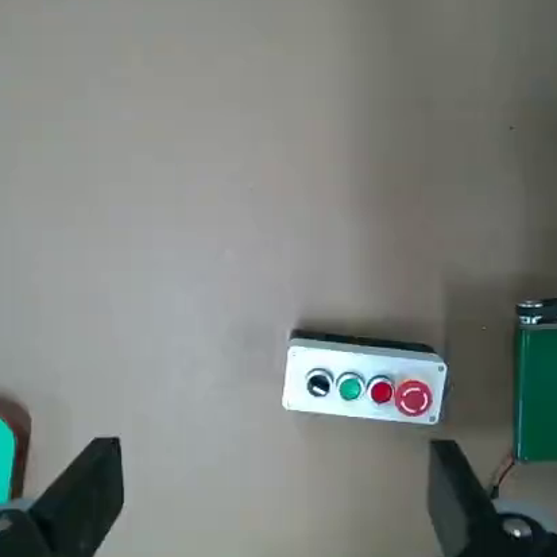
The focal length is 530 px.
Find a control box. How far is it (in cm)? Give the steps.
Location: (339, 375)
Endpoints: (287, 369), (446, 387)
Span in pixels = √((446 − 287)² + (387 − 369)²) = 160 px
Real span ≈ 17.1 cm
Distance from the camera = focal length × real span / span in pixels = 530 × 17.1 / 160 = 56.6 cm
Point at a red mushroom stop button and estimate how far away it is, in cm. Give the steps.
Location: (414, 398)
Endpoints: (395, 397), (432, 397)
Span in pixels = 432 − 395 = 37 px
Real span ≈ 3.8 cm
Distance from the camera = focal length × real span / span in pixels = 530 × 3.8 / 37 = 54.4 cm
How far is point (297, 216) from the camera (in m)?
0.60
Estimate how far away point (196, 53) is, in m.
0.57
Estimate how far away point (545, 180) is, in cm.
59.1
